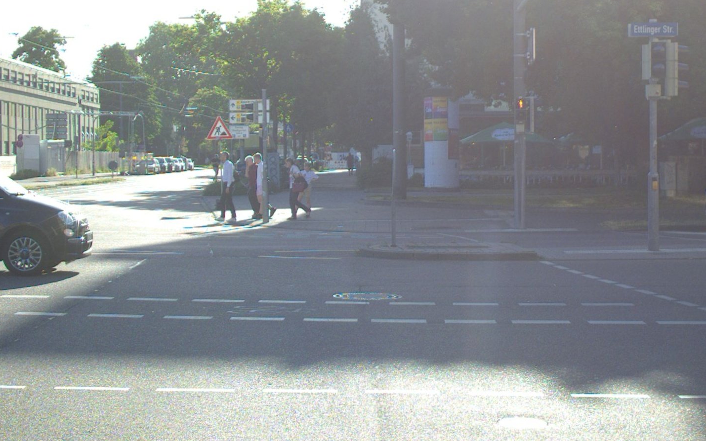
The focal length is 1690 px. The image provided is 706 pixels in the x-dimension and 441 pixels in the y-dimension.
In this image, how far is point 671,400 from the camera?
11432 mm

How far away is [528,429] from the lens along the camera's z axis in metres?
10.2

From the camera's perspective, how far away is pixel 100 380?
12.0m

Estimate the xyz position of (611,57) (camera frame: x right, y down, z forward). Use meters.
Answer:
(6.75, -4.24, 44.05)

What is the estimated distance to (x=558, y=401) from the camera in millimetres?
11243

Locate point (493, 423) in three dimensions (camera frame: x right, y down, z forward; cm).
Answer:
(85, 123, 1031)

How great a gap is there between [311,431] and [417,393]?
78.3 inches

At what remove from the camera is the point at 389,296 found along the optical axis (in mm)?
19107

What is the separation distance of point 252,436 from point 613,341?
6116 mm

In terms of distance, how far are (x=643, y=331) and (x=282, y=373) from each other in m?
4.67

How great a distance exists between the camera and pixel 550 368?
42.8 feet

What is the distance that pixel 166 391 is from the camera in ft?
37.5

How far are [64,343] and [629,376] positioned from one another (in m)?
4.68

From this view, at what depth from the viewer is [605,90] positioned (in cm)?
5007

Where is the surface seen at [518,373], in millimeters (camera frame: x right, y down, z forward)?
(1235, 1136, 12671)

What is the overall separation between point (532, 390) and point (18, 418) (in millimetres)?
3608

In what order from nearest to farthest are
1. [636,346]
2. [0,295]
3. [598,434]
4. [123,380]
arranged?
1. [598,434]
2. [123,380]
3. [636,346]
4. [0,295]

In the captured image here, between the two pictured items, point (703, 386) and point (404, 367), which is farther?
point (404, 367)

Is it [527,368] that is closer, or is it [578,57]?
[527,368]

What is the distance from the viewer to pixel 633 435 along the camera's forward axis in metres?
9.93

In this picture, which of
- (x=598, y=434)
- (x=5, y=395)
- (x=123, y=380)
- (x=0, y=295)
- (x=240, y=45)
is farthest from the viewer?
(x=240, y=45)

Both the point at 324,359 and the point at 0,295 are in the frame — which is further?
the point at 0,295

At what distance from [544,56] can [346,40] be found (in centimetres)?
3905
